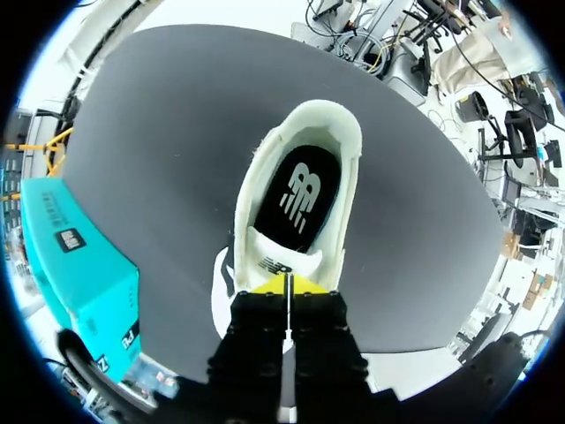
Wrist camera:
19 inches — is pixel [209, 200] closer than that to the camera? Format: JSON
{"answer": true}
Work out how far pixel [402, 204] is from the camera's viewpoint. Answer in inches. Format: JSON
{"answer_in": 8.5}
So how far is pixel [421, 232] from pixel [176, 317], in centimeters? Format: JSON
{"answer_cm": 40.6}
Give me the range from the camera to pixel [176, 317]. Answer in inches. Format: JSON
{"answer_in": 8.8}
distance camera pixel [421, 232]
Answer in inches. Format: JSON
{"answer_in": 8.8}
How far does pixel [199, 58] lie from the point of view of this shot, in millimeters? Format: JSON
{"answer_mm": 184}
